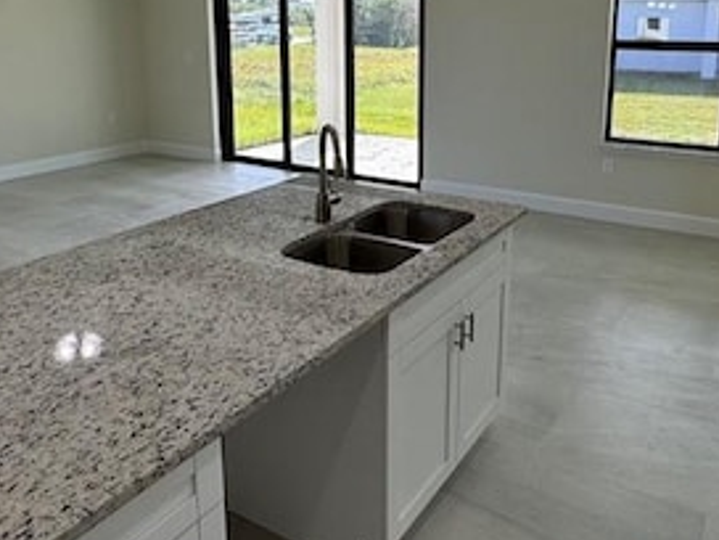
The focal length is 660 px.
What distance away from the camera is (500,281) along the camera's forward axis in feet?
7.97

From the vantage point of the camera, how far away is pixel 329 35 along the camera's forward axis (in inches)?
247

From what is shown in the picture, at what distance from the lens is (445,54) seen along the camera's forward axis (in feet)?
17.9

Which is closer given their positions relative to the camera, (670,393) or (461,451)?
(461,451)

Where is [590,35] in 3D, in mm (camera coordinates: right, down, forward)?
(1812, -1834, 4778)

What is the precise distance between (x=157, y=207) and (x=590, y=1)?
3906 millimetres

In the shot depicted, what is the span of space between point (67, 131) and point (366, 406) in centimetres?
625

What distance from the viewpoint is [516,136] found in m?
5.39

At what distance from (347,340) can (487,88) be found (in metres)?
4.33

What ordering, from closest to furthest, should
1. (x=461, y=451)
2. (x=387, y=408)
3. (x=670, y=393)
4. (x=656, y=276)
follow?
(x=387, y=408), (x=461, y=451), (x=670, y=393), (x=656, y=276)

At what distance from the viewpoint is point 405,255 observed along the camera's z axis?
2240 millimetres

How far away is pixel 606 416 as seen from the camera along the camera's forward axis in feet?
9.29

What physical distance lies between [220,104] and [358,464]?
5.87 m

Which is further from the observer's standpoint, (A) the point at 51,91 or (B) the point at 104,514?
(A) the point at 51,91

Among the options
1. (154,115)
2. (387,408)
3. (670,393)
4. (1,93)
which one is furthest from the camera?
(154,115)

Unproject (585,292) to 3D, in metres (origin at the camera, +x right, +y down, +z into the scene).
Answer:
(1.37, 0.10, 3.97)

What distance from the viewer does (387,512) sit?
2016 millimetres

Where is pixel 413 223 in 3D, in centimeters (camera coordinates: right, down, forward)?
(22, -20, 253)

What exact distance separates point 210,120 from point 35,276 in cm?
561

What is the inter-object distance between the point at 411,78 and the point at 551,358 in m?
3.42

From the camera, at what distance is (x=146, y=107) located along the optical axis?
766cm

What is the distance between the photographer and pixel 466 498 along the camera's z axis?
2.44m

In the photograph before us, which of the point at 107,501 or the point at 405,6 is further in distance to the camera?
the point at 405,6
